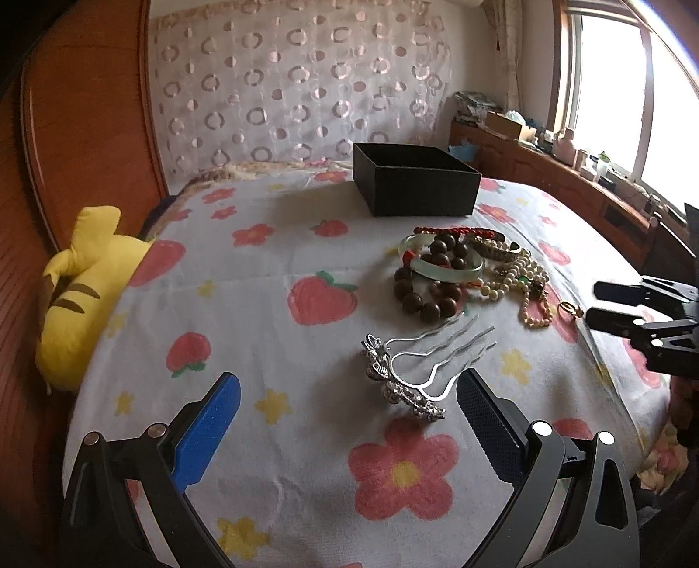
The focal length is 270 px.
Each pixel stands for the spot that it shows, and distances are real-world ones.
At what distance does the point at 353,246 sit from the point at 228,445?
7.32 inches

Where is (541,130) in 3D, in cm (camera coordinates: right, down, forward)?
(140.6, -121.8, 130.3)

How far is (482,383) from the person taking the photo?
8.9 centimetres

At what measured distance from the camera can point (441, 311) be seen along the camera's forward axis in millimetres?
172

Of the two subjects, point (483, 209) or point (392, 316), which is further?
point (483, 209)

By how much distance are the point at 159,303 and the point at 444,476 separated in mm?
232

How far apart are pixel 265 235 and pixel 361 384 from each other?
0.585 ft

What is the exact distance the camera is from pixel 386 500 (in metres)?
0.10

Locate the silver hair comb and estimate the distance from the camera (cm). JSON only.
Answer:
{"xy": [393, 392], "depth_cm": 12.3}

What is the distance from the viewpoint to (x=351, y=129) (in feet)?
5.93

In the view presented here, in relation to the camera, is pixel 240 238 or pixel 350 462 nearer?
pixel 350 462

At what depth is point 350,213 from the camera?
28.6 centimetres

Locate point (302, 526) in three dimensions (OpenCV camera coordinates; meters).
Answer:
(-0.021, 0.101, 0.085)

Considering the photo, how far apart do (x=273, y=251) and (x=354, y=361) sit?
132 mm

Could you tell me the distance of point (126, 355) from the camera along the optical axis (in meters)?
0.14

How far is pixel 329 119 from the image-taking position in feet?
5.64

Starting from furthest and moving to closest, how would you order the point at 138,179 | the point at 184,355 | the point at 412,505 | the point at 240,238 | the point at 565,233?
the point at 138,179 > the point at 565,233 > the point at 240,238 > the point at 184,355 > the point at 412,505

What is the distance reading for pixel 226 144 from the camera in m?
1.66
